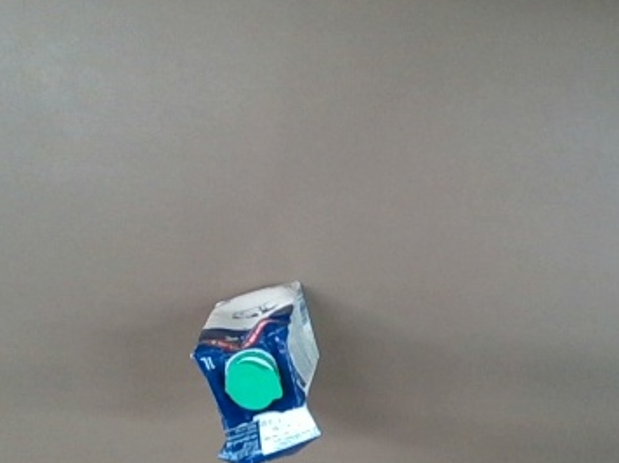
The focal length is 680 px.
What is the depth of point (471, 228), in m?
0.568
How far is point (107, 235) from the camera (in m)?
0.574
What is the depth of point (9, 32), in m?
0.553
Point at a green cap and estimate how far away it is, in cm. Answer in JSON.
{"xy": [253, 385], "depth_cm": 38.8}
